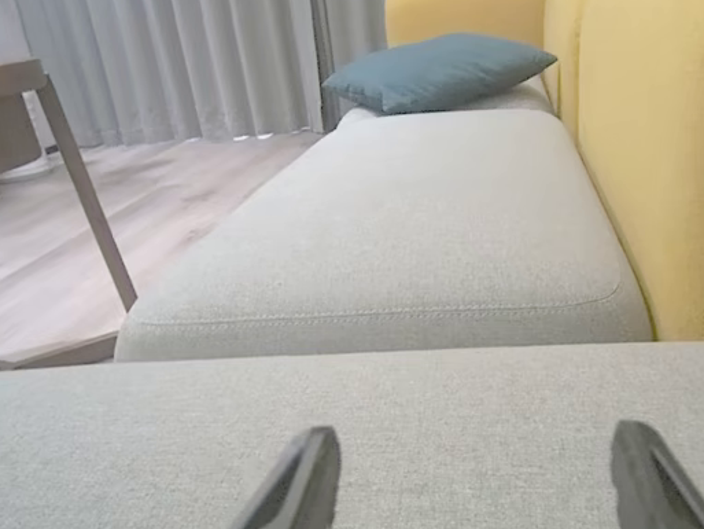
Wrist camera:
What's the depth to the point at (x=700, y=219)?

55.2 cm

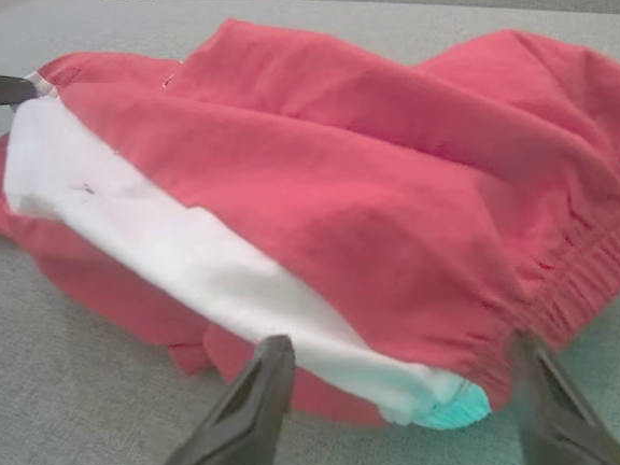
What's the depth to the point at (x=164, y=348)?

18.2 cm

